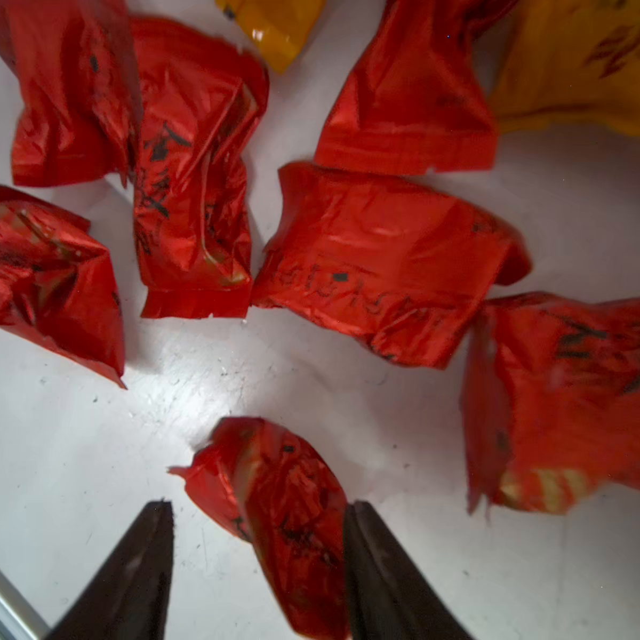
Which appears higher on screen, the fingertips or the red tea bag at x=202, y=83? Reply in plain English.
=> The red tea bag at x=202, y=83 is higher in the photo.
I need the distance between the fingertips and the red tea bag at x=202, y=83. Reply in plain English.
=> The gap is 13.1 centimetres.
